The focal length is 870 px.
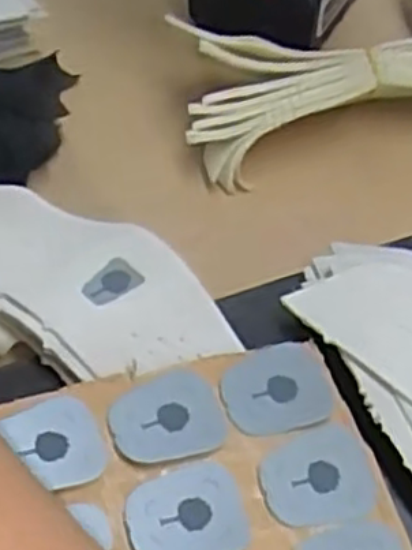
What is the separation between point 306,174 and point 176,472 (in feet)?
0.618

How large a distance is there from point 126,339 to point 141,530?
0.075 m

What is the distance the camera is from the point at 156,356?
326 mm

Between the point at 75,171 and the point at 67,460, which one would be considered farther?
the point at 75,171

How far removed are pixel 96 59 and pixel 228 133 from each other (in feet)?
0.340

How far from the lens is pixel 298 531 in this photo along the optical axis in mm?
287

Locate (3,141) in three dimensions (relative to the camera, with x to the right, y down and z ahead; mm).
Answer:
(-91, -60, 404)

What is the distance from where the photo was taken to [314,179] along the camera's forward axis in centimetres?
42.8

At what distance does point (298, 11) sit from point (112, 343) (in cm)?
21.9

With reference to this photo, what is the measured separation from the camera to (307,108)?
415 millimetres

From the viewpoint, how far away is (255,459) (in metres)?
0.300

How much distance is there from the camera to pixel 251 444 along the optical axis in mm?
304

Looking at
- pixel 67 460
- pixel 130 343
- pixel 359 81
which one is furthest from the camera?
pixel 359 81

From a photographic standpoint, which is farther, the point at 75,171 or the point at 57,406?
the point at 75,171

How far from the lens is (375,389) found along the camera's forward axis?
0.319 m

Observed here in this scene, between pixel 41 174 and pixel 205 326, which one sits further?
pixel 41 174

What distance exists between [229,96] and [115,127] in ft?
0.224

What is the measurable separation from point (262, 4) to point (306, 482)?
0.266 metres

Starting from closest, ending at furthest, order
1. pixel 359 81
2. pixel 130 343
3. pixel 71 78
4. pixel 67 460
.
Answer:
pixel 67 460 < pixel 130 343 < pixel 359 81 < pixel 71 78

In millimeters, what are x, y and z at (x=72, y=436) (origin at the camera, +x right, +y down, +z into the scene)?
(-46, 56, 301)

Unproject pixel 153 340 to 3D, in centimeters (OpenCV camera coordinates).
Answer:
(-2.0, 2.5, 32.9)

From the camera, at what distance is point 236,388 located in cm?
31.5

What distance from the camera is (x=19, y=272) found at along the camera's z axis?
360 mm
